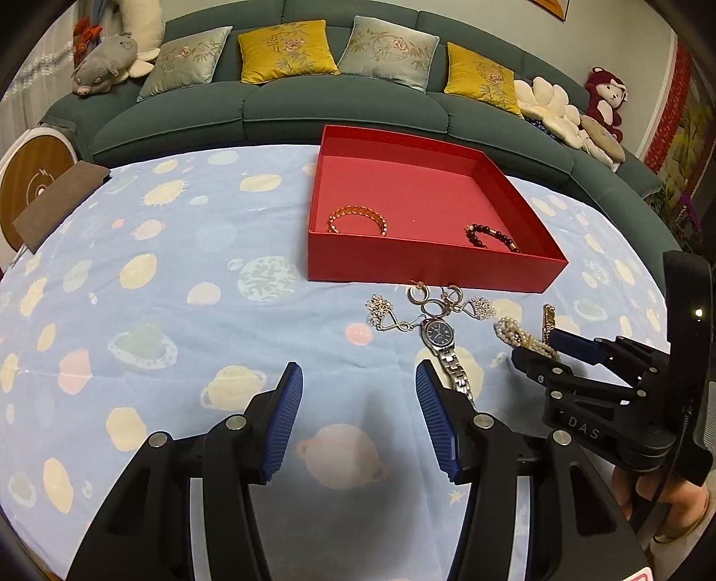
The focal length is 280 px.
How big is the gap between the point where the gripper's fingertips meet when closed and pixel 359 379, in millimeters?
44

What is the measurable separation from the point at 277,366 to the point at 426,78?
1353mm

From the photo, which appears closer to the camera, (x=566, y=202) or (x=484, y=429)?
(x=484, y=429)

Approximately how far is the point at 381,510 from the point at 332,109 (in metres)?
0.943

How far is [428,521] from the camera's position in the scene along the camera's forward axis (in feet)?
0.391

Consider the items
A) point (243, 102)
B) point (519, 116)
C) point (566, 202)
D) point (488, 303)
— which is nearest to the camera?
point (488, 303)

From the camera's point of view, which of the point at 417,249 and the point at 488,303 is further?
the point at 488,303

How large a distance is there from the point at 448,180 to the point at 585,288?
9.53 inches

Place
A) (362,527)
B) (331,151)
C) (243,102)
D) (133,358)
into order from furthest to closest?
(243,102), (331,151), (133,358), (362,527)

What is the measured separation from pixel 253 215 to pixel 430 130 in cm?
81.0

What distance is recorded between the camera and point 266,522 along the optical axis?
0.109 metres

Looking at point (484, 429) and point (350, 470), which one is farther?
point (350, 470)

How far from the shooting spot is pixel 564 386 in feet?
0.406

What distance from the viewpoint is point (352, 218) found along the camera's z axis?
0.270 metres

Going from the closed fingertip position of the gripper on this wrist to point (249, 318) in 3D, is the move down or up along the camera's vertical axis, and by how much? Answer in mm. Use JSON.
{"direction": "up", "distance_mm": 22}

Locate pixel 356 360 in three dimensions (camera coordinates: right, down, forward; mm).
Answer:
(-2, 39, 180)

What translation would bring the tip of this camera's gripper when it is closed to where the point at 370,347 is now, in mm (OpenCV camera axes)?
(8, -3, 57)

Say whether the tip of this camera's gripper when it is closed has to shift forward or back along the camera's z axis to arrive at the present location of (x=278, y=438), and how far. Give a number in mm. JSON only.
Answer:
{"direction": "back", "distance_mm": 50}

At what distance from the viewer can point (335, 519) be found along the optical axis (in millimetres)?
117

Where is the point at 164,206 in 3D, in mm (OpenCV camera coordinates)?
(-232, -113, 257)

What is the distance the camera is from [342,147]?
34.1 centimetres

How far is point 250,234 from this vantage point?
24.1 cm

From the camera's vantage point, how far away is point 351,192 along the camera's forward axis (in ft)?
0.983

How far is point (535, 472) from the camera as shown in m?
0.061

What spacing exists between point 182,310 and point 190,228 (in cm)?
10.4

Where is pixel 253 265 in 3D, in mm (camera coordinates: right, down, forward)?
(-88, -29, 218)

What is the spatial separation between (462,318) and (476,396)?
0.066 m
